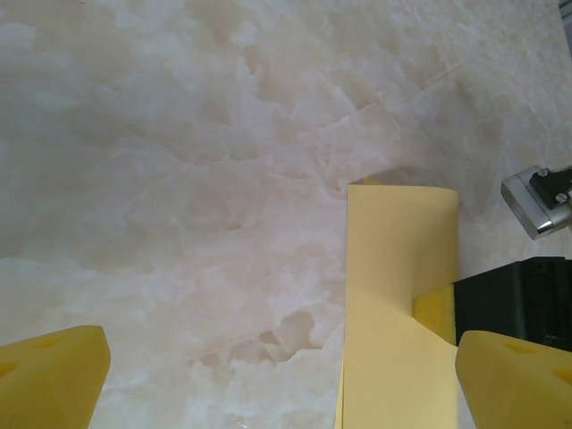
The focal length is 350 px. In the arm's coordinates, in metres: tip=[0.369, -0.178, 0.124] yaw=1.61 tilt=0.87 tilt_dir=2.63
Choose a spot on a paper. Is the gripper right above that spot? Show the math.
Paper: pixel (398, 383)
Spot straight below the gripper: (171, 327)
Error right in the image ~ 0.165 m
Error up in the image ~ -0.044 m
Image right, in the arm's axes = (cos(yaw), sin(yaw)) = (cos(1.61), sin(1.61)) = (-0.039, 0.999)
Image up, in the arm's axes = (-sin(yaw), cos(yaw)) = (-0.999, -0.039)
Move = error right * image right + error up * image up = 0.165 * (-0.039, 0.999) + (-0.044) * (-0.999, -0.039) = (0.038, 0.167) m
Goal = tip + move = (0.369, -0.178) + (0.038, 0.167) = (0.407, -0.011) m
Distance to move = sqrt(0.038**2 + 0.167**2) = 0.171 m
Lined up (within 0.02 m)? 0.171 >= 0.02, so no
